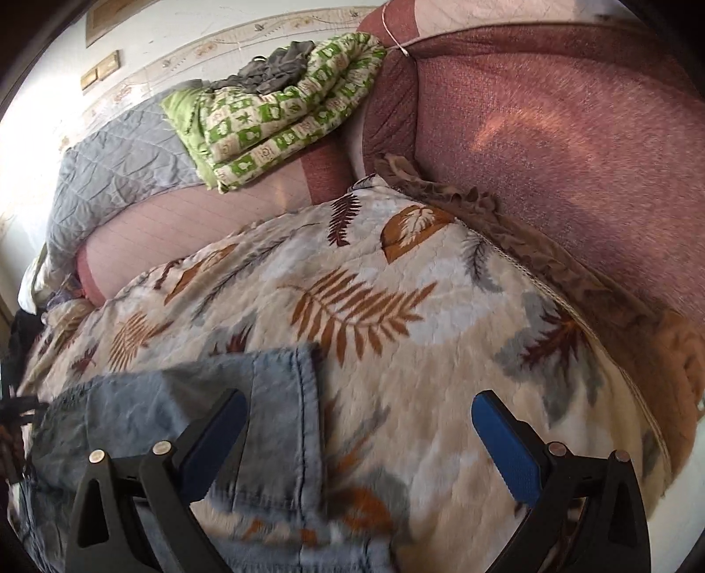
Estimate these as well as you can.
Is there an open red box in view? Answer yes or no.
no

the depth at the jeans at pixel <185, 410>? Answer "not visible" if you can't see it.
I'd estimate 18.4 centimetres.

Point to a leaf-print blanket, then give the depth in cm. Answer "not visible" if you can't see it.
<397, 282>, 32.0 centimetres

